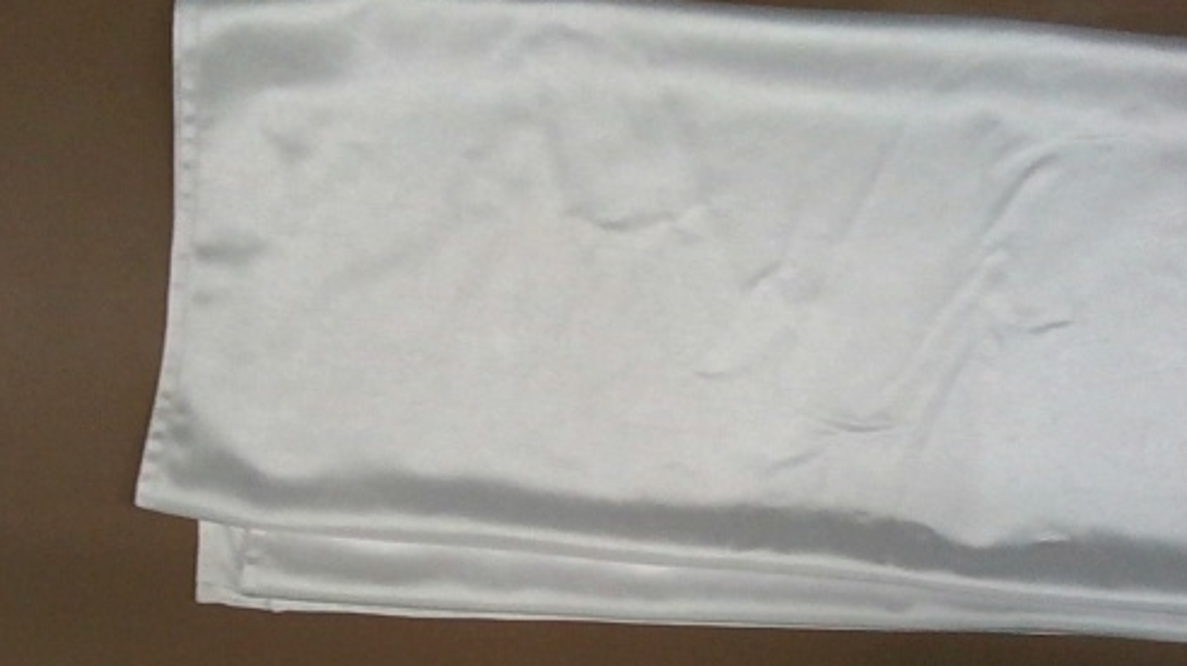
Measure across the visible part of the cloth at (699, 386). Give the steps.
Real span ≈ 35.5 cm
Edges: (692, 620), (713, 5)
Span in the image = √((713 − 692)² + (620 − 5)²) = 615 px
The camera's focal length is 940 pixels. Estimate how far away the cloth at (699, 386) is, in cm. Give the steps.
Distance = focal length × real span / span in the image = 940 × 35.5 / 615 = 54.3 cm
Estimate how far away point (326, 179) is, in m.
0.538
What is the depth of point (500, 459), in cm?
54.2
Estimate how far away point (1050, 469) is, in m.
0.547
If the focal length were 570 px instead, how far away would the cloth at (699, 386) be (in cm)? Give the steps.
Distance = focal length × real span / span in the image = 570 × 35.5 / 615 = 32.9 cm
